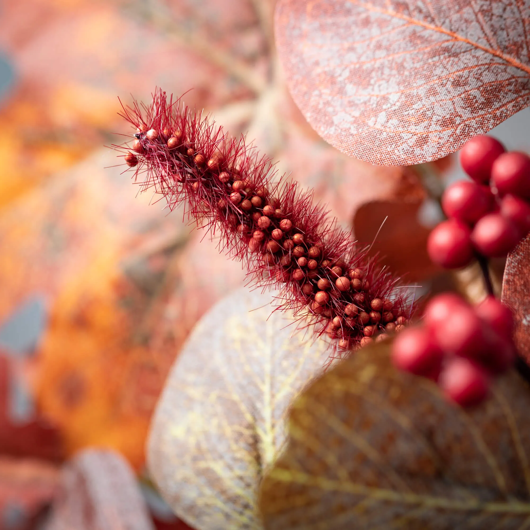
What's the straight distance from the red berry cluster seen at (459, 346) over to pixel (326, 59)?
12 cm.

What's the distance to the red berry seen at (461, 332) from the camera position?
16 cm.

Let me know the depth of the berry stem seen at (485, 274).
19 cm.

